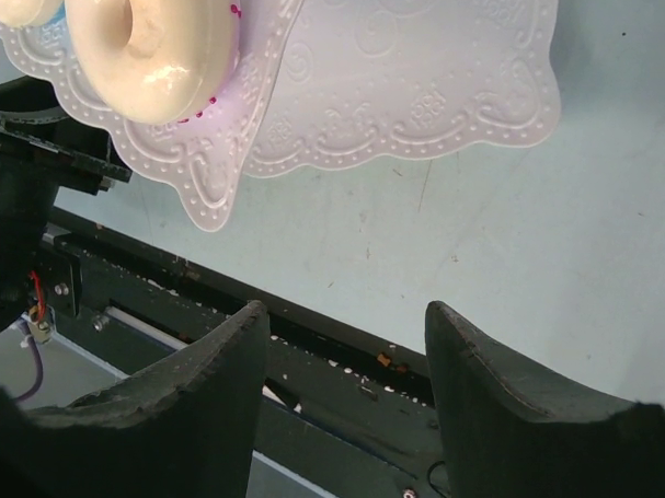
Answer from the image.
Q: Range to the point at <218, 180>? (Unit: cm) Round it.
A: Approximately 18cm.
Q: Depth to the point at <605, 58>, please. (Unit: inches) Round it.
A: 9in.
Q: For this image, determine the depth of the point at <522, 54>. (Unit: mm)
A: About 231mm.
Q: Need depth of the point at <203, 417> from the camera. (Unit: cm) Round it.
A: Its depth is about 8cm.
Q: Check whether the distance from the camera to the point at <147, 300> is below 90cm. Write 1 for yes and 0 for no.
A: 1
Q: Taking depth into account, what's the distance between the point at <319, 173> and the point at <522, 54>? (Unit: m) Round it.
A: They're about 0.14m apart.
